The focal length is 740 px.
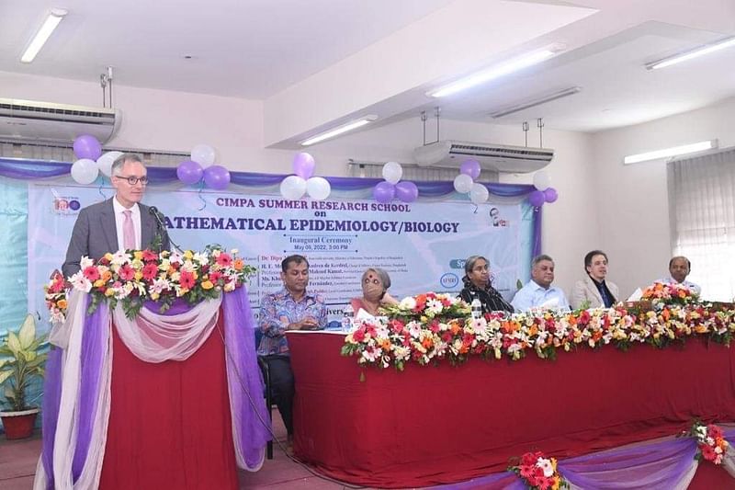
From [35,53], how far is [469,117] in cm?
486

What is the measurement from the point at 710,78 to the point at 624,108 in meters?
1.28

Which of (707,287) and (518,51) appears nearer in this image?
(518,51)

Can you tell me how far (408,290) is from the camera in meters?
8.15

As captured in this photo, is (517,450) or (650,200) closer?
(517,450)

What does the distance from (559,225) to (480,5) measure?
5061 mm

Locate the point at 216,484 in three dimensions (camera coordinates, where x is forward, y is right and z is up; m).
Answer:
(3.81, -0.77, -1.22)

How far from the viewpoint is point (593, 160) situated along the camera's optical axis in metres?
10.2

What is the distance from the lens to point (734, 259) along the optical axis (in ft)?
27.8

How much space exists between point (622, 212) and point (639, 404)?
4940 millimetres

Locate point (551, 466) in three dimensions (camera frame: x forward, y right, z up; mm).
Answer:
(4066, 1006, -1209)

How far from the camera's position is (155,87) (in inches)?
292

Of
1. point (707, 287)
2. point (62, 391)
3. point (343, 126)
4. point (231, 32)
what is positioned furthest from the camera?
point (707, 287)

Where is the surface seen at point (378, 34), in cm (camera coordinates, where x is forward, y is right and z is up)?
(614, 9, 173)

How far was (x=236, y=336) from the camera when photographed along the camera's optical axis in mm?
3949

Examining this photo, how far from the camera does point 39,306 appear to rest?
6.32 metres

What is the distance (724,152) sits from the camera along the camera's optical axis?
8.45 meters

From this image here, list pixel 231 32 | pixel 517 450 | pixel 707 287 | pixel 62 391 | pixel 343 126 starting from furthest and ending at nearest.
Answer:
pixel 707 287 > pixel 343 126 > pixel 231 32 > pixel 517 450 > pixel 62 391

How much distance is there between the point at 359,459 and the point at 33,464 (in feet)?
7.69

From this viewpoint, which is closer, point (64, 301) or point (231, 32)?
point (64, 301)

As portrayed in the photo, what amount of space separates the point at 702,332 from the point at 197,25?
453 centimetres

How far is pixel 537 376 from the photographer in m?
4.76

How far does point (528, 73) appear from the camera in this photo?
6145mm
